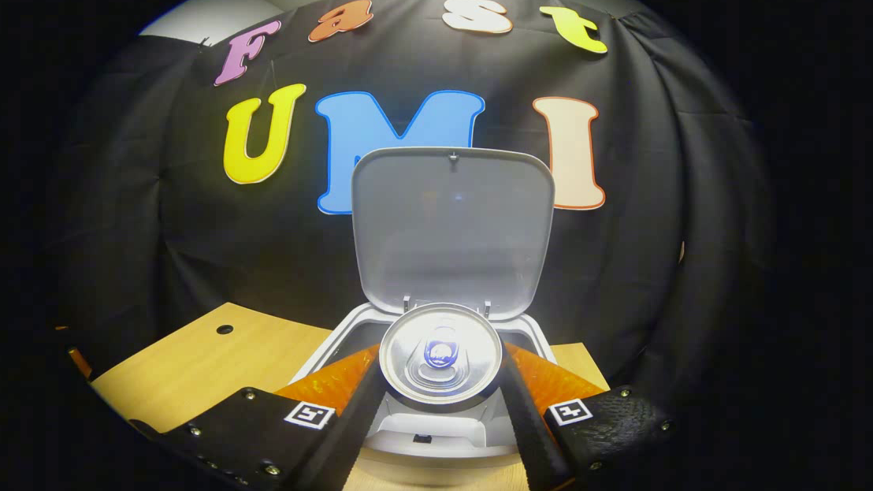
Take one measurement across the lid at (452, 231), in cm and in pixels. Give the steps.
True size ≈ 20.1 cm
Edge pixels: (353, 225), (547, 238)
Size in pixels = sqrt((547 - 353)^2 + (238 - 225)^2) = 194 px
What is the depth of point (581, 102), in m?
0.42
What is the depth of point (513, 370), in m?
0.11
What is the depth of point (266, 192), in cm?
49.9
